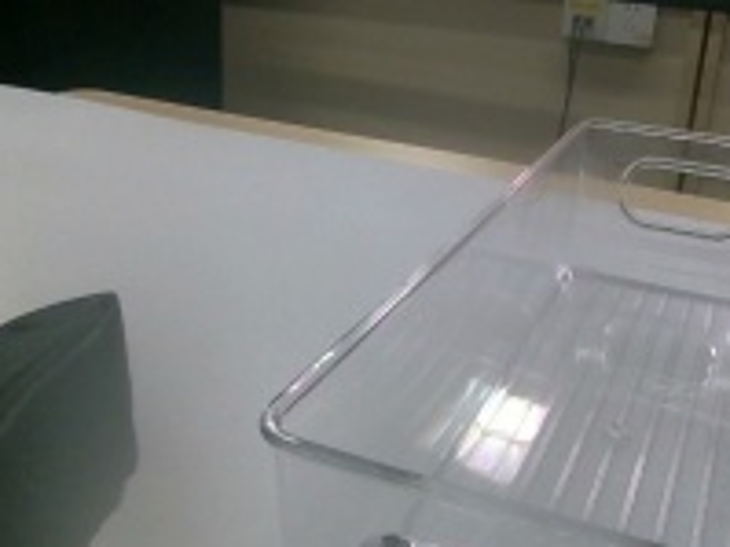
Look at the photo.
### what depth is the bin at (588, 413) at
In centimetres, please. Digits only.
27.1

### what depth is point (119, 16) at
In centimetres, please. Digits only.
154.3

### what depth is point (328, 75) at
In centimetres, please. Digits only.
178.0

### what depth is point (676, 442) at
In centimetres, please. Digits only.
25.5

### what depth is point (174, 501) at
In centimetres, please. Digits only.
23.9

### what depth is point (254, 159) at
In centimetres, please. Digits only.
51.7

